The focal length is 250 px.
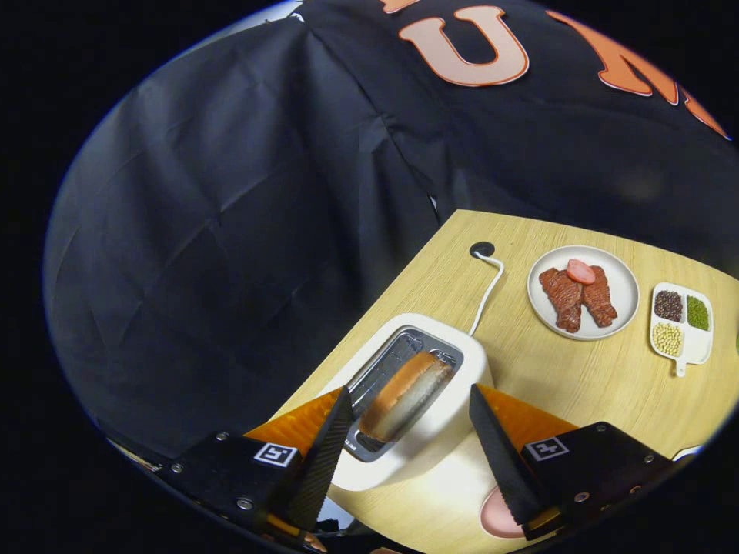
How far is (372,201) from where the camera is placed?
84.6 cm

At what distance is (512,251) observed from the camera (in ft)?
1.522

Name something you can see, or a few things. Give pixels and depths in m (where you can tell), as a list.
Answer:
- round white plate (621, 288): 0.264 m
- small white divided dish (694, 346)
- white two-slot toaster (440, 431): 0.162 m
- pink sausage slice (580, 271): 0.311 m

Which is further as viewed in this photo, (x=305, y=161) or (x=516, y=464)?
(x=305, y=161)

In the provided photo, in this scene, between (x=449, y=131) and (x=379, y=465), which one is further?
(x=449, y=131)

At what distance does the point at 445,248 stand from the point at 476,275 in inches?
5.05

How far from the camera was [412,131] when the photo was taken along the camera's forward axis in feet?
2.408

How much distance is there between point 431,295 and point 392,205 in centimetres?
54.2

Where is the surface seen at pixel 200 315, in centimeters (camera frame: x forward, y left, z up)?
(63.8, 52.2, -12.2)

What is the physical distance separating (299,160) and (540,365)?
84.9 centimetres

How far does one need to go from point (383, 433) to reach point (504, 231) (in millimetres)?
544

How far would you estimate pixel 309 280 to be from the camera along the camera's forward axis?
0.832 meters

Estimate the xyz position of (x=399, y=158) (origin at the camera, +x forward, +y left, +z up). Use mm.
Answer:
(811, -92, 486)

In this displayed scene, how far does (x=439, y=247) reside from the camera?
583 mm

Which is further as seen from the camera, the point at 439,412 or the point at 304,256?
the point at 304,256

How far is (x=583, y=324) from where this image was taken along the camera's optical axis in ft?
0.904

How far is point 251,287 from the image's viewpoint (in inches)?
28.40

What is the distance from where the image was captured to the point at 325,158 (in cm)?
74.9
